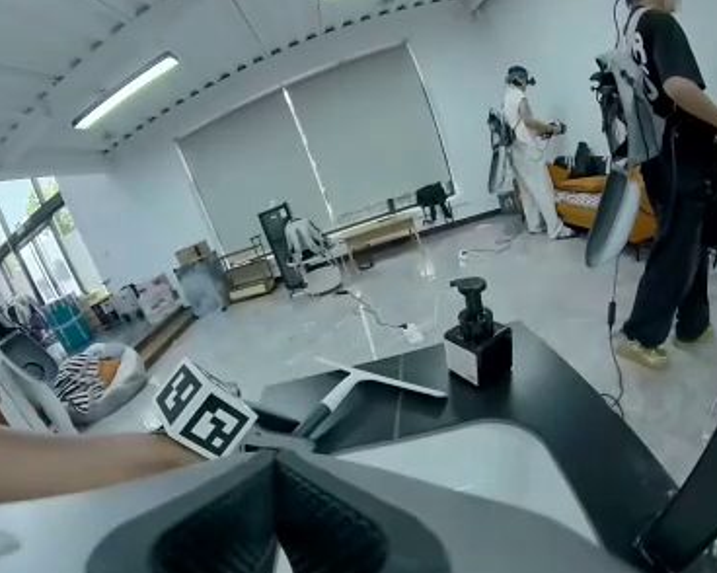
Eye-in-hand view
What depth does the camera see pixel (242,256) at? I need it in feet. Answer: About 14 ft
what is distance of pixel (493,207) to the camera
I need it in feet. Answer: About 15 ft
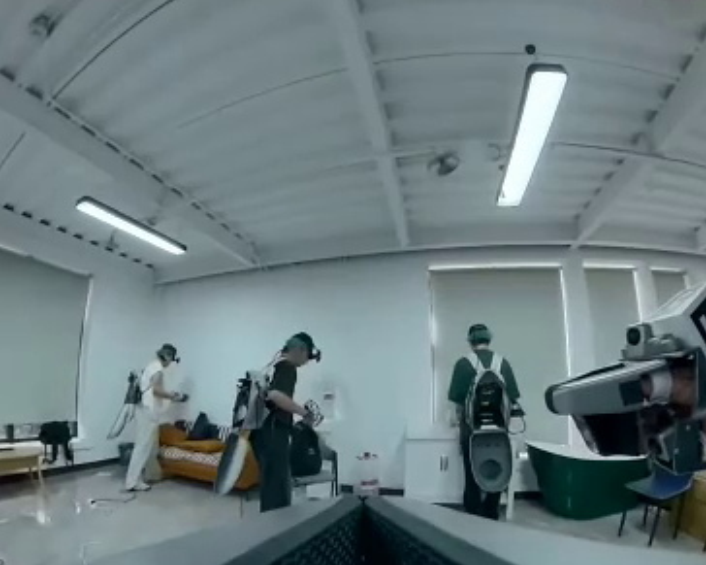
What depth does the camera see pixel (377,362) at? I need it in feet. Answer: About 11 ft
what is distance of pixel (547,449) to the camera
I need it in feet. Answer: About 7 ft
